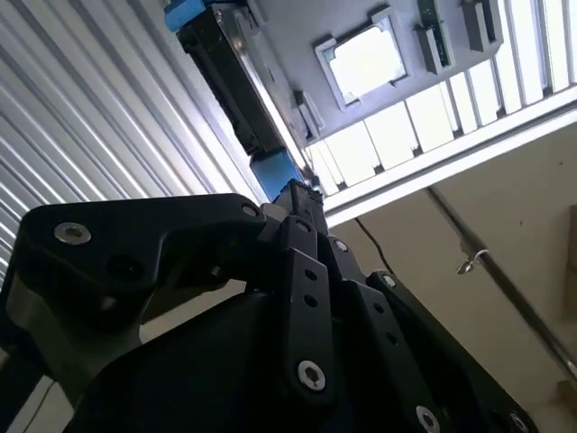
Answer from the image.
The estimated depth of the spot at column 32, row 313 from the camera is 6.9 cm.
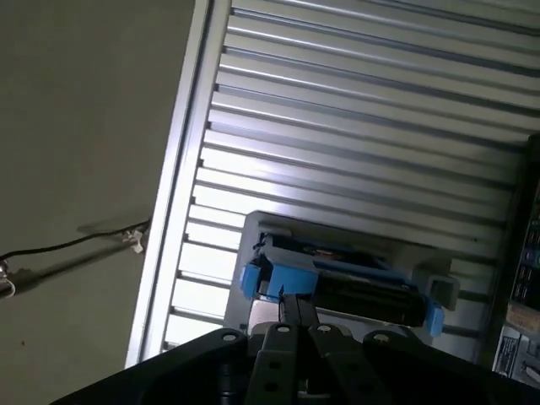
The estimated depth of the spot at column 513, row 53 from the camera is 33.5 cm.
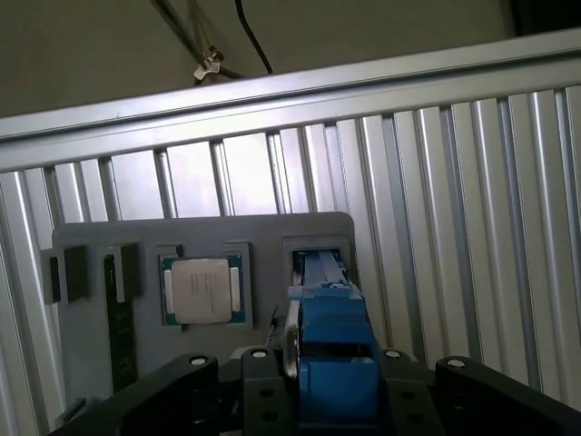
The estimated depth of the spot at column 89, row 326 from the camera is 24.2 cm.
